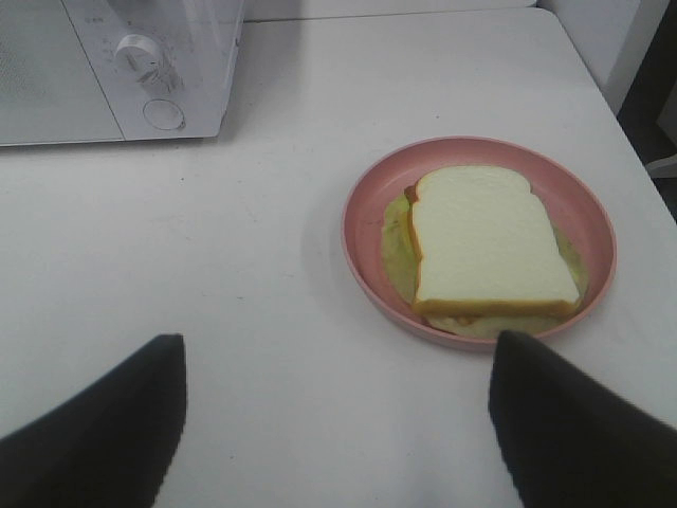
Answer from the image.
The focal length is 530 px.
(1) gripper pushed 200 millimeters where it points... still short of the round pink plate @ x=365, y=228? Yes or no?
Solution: Yes.
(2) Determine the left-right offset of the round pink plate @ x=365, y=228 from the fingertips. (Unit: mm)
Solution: Right: 30 millimeters.
